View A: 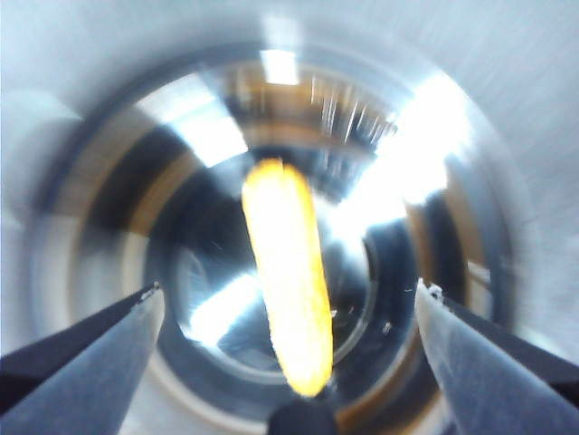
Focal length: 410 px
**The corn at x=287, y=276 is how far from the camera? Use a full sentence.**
The distance from the camera to the corn at x=287, y=276 is 23.5 centimeters.

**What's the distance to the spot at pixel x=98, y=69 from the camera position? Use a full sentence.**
The spot at pixel x=98, y=69 is at a depth of 35.1 centimeters.

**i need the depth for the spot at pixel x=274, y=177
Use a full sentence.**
The camera is separated from the spot at pixel x=274, y=177 by 24.3 centimeters.

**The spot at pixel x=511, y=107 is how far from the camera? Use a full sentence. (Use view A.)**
The camera is separated from the spot at pixel x=511, y=107 by 33.4 centimeters.

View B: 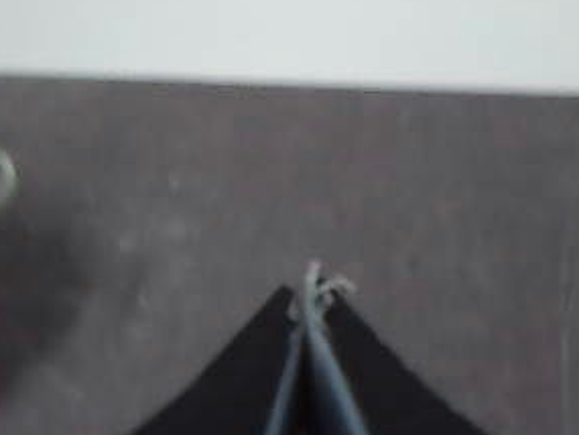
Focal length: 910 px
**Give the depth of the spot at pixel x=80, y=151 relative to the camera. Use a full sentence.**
From the lens, the spot at pixel x=80, y=151 is about 69.8 centimeters away.

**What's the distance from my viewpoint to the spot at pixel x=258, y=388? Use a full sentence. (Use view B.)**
Measured from the camera, the spot at pixel x=258, y=388 is 9.9 centimeters away.

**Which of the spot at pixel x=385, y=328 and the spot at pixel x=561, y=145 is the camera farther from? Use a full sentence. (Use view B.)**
Of the spot at pixel x=385, y=328 and the spot at pixel x=561, y=145, the more remote from the camera is the spot at pixel x=561, y=145.

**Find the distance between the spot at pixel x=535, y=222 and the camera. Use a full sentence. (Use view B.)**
The spot at pixel x=535, y=222 has a depth from the camera of 61.8 centimeters.

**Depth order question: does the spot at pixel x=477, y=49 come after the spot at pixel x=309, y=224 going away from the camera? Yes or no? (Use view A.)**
yes

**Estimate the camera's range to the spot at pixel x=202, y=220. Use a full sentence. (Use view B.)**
The distance between the lens and the spot at pixel x=202, y=220 is 61.9 centimeters.

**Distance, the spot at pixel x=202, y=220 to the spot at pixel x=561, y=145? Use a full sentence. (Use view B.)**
Measured in 3D, the distance from the spot at pixel x=202, y=220 to the spot at pixel x=561, y=145 is 29.7 centimeters.

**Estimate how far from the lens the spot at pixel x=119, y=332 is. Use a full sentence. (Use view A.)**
The spot at pixel x=119, y=332 has a depth from the camera of 9.8 centimeters.

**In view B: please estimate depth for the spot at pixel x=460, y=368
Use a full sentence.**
The depth at the spot at pixel x=460, y=368 is 49.5 centimeters.

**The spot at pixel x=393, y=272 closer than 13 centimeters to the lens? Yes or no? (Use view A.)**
no

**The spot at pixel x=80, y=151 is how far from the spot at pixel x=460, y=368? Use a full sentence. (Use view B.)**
The real-world distance between the spot at pixel x=460, y=368 and the spot at pixel x=80, y=151 is approximately 34.7 centimeters.

